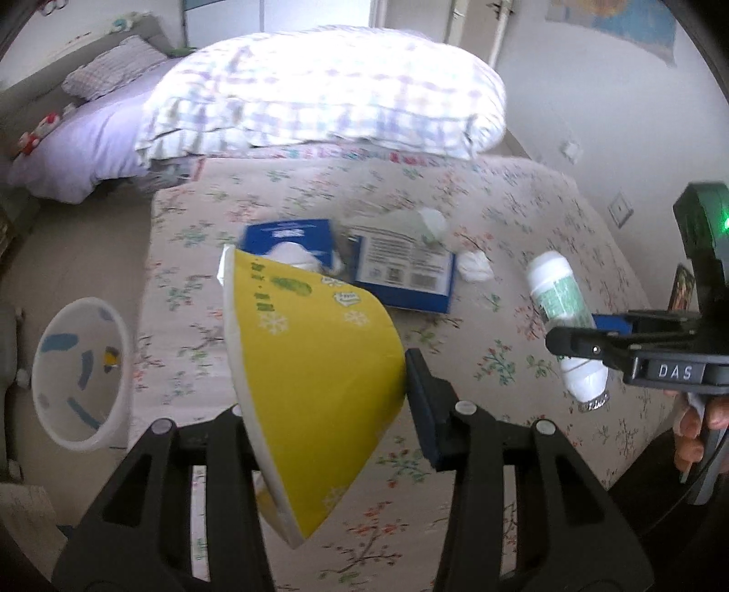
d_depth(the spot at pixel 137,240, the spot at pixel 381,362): 0.582 meters
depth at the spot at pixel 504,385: 0.220 meters
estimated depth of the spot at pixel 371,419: 0.087 meters
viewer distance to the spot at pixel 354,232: 0.265 meters
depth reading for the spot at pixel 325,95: 0.345 meters
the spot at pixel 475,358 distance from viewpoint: 0.234 meters
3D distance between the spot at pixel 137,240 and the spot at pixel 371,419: 0.926 meters
